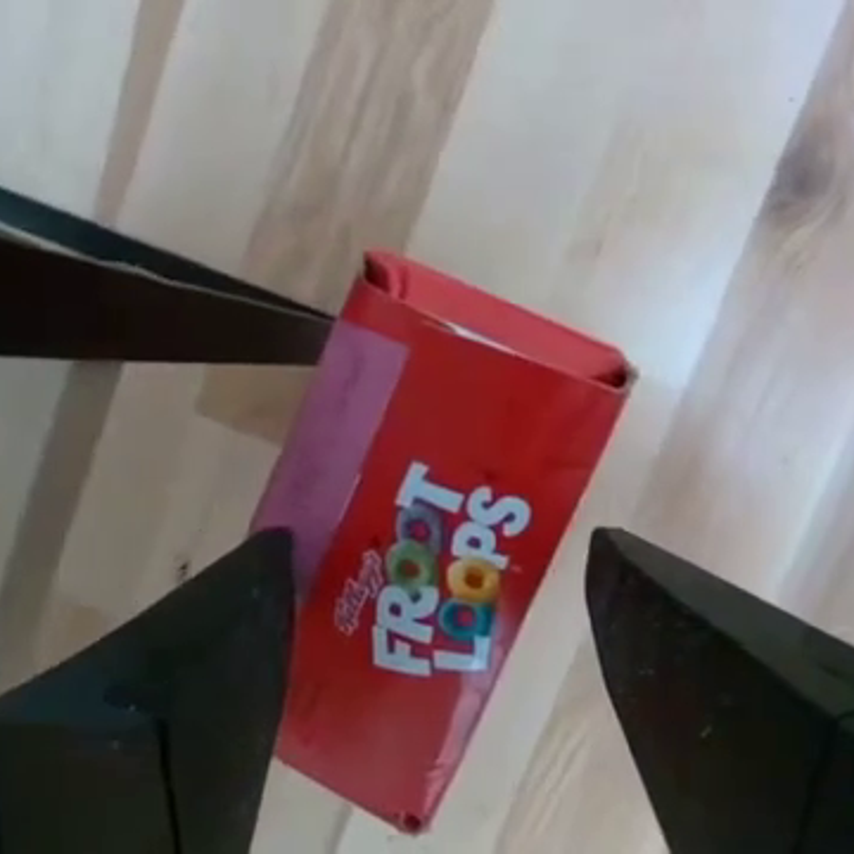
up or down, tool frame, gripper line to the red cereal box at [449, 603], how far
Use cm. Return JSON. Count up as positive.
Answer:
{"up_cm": -0.3}
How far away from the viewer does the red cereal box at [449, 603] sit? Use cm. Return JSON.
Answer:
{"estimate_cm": 10.4}
